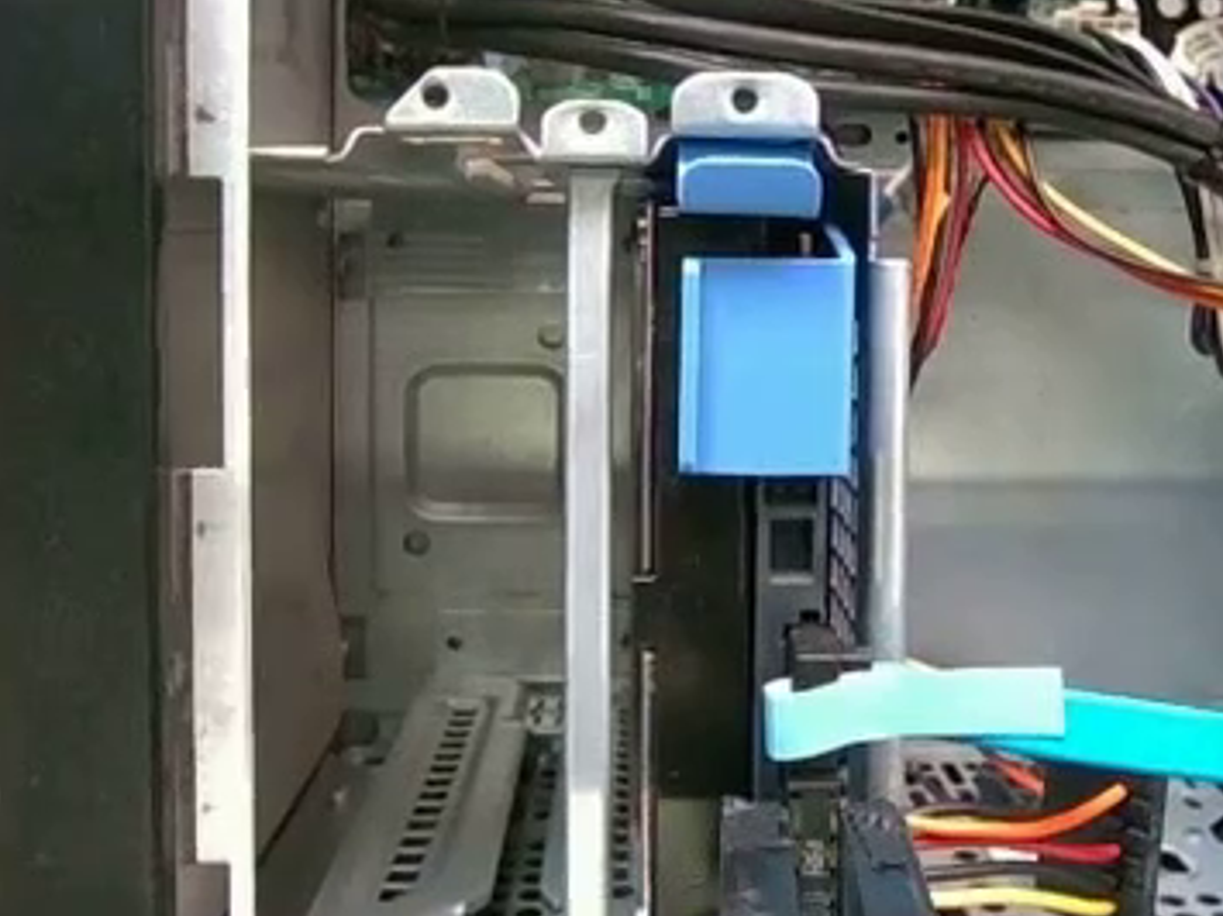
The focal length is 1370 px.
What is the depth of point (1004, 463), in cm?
32.8
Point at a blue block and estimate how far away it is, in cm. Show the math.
Position in the image: (769, 325)
Edge pixels: (768, 259), (768, 473)
Size in the image = 473 - 259 = 214 px
Real size ≈ 2.6 cm
Depth = focal length · real size / size in the image = 1370 · 2.6 / 214 = 16.6 cm
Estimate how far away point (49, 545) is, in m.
0.142
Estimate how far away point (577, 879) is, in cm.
16.8
